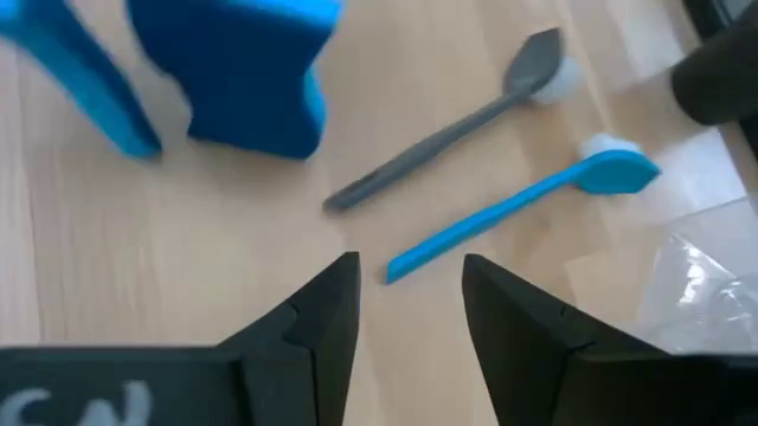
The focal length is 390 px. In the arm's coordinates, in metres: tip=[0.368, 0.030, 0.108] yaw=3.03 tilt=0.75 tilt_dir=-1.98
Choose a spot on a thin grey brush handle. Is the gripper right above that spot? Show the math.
Thin grey brush handle: at (419, 154)
Spot straight below the gripper: (346, 311)
Offset right in the picture ≈ 0.041 m
Offset up in the picture ≈ 0.094 m
Picture right, in the arm's axes = (cos(yaw), sin(yaw)) = (cos(3.03), sin(3.03)) = (-0.994, 0.111)
Picture up, in the arm's axes = (-sin(yaw), cos(yaw)) = (-0.111, -0.994)
Move = offset right × picture right + offset up × picture up = 0.041 × (-0.994, 0.111) + 0.094 × (-0.111, -0.994) = (-0.051, -0.089) m
Target = tip + move = (0.368, 0.030) + (-0.051, -0.089) = (0.317, -0.059) m
Distance to move = √((-0.051)² + (-0.089)²) = 0.103 m
Lined up (within 0.02 m)? 0.103 ≥ 0.02, so no
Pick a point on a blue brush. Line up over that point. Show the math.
Blue brush: at (617, 170)
Spot straight below the gripper: (346, 311)
Offset right in the picture ≈ 0.176 m
Offset up in the picture ≈ 0.093 m
Picture right, in the arm's axes = (cos(yaw), sin(yaw)) = (cos(3.03), sin(3.03)) = (-0.994, 0.111)
Picture up, in the arm's axes = (-sin(yaw), cos(yaw)) = (-0.111, -0.994)
Move = offset right × picture right + offset up × picture up = 0.176 × (-0.994, 0.111) + 0.093 × (-0.111, -0.994) = (-0.185, -0.073) m
Target = tip + move = (0.368, 0.030) + (-0.185, -0.073) = (0.183, -0.043) m
Distance to move = √((-0.185)² + (-0.073)²) = 0.199 m
Lined up to begin with (within 0.02 m)? 0.199 ≥ 0.02, so no
